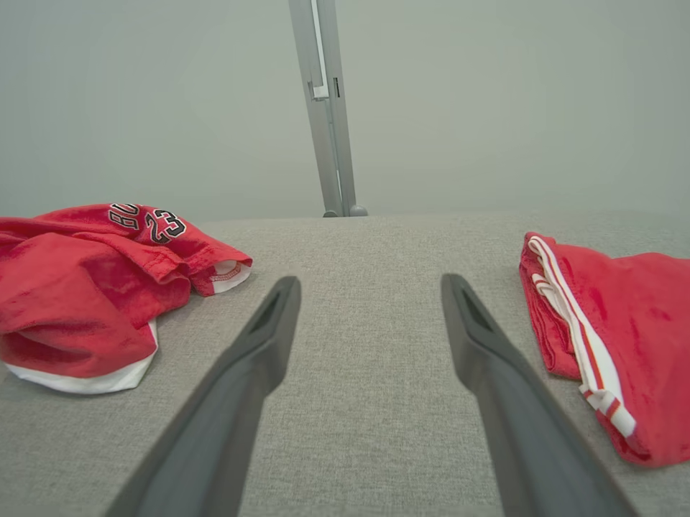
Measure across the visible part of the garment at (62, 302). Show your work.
Physical size ≈ 14.5 cm
Edge pixels: (14, 372), (132, 204)
Size in the image = √((132 − 14)² + (372 − 204)²) = 205 px
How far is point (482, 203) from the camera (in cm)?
72.0
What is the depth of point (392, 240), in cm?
37.3
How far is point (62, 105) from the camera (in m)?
0.705
